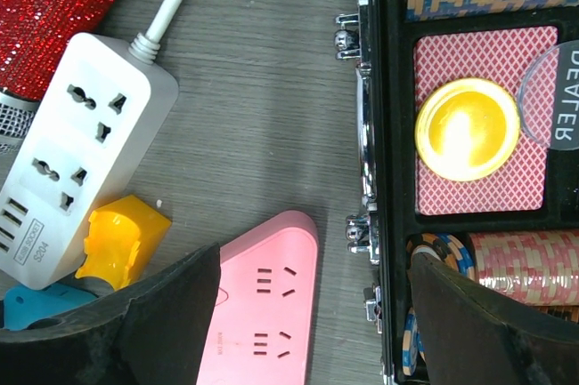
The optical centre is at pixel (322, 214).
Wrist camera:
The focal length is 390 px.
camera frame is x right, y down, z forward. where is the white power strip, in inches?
(-4.4, -2.5, 7.9)
